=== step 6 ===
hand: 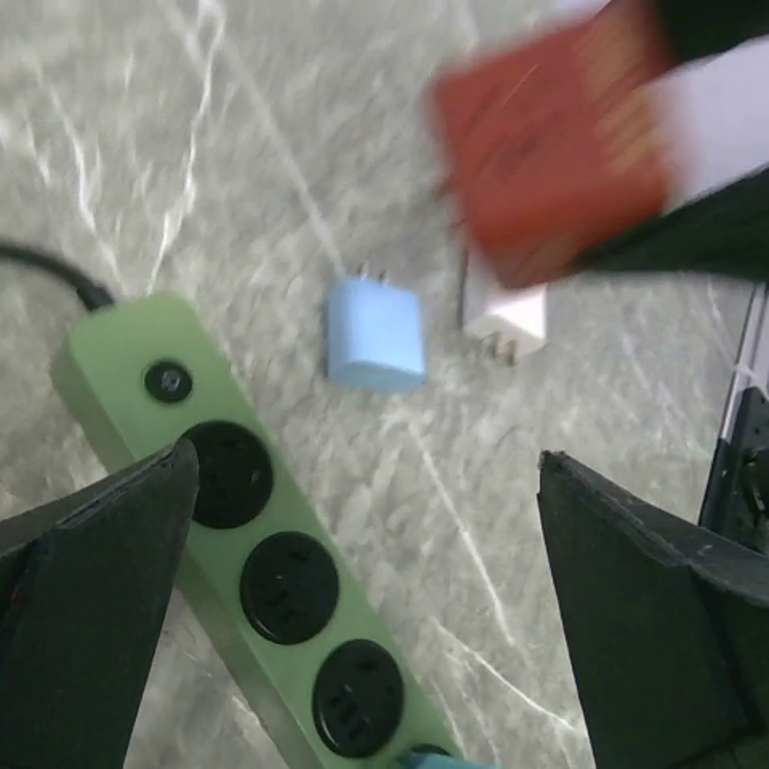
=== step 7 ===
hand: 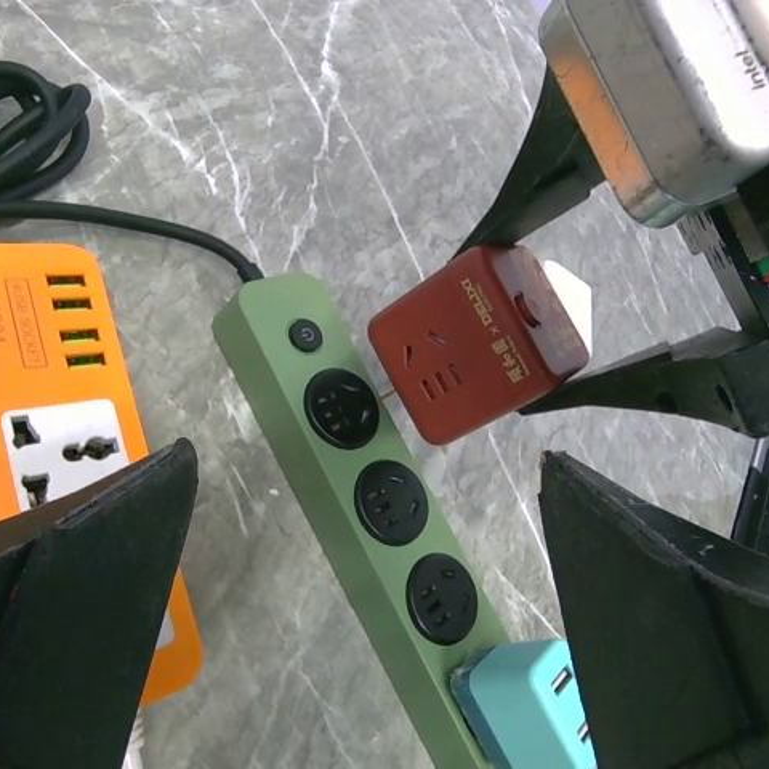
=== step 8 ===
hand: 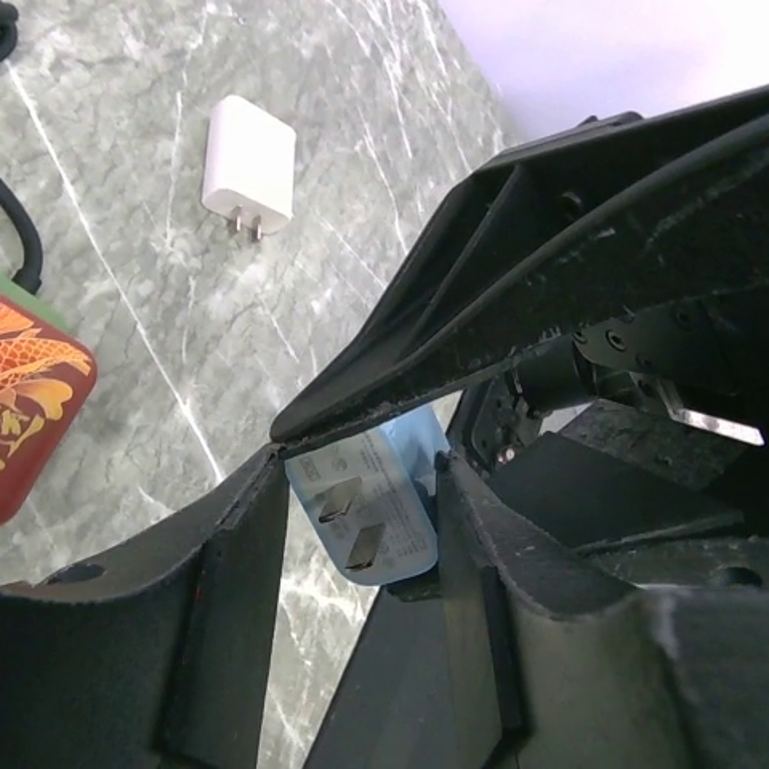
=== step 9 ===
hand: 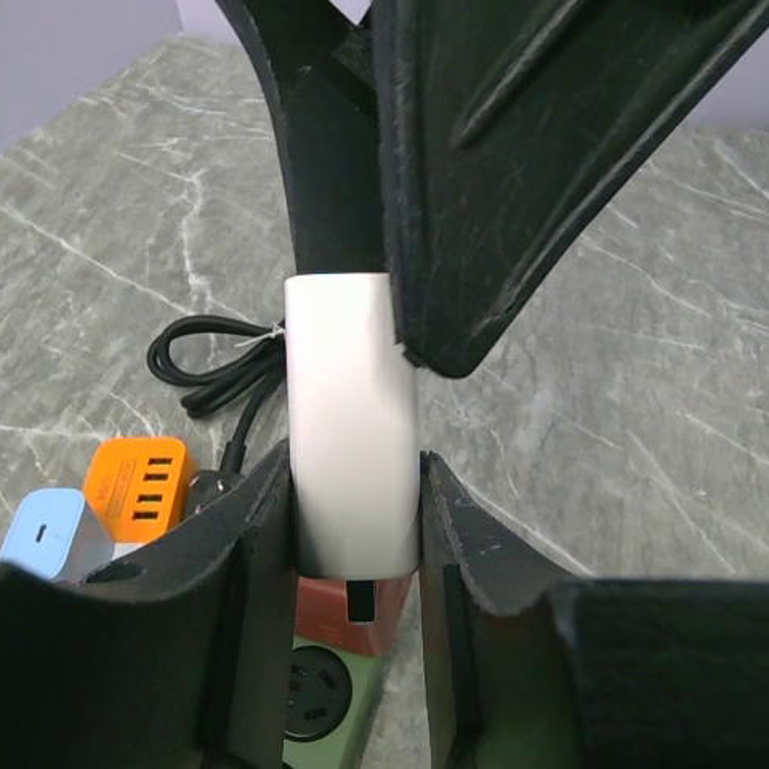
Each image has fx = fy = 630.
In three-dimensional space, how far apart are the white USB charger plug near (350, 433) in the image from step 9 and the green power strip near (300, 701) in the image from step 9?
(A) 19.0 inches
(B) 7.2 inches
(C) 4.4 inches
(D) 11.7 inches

B

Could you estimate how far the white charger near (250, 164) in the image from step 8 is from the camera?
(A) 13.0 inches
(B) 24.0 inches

A

